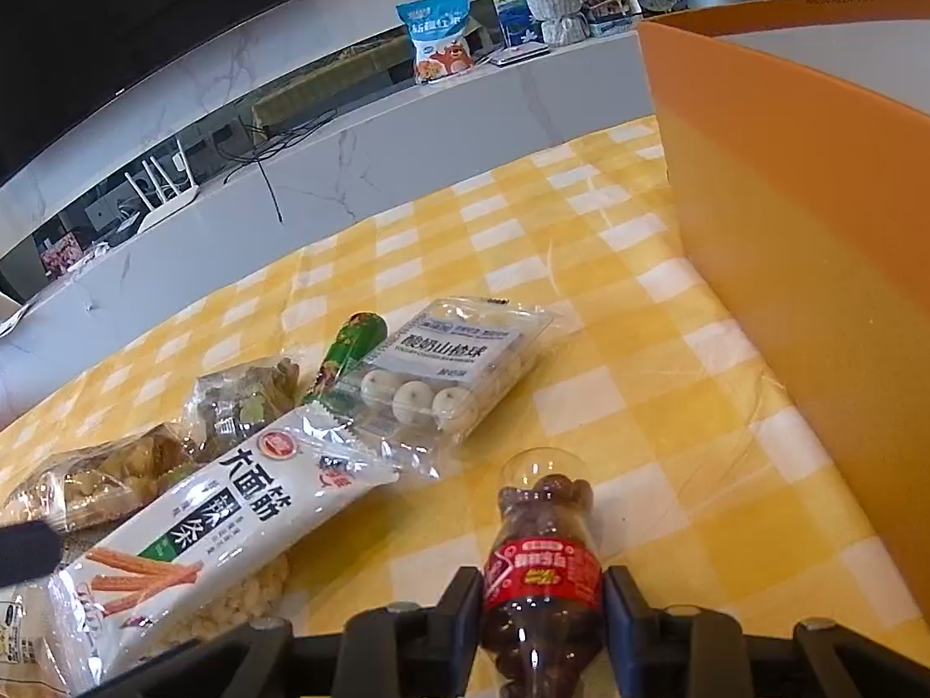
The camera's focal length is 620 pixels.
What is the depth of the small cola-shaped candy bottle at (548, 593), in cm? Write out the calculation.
True span ≈ 2.3 cm
Opposite edges: (485, 593), (600, 593)
Span in the image = 600 - 485 = 115 px
Distance from the camera = focal length × true span / span in the image = 620 × 2.3 / 115 = 12.4 cm
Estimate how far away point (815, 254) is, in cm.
14.2
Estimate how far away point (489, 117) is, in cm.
138.5
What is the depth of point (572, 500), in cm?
15.6
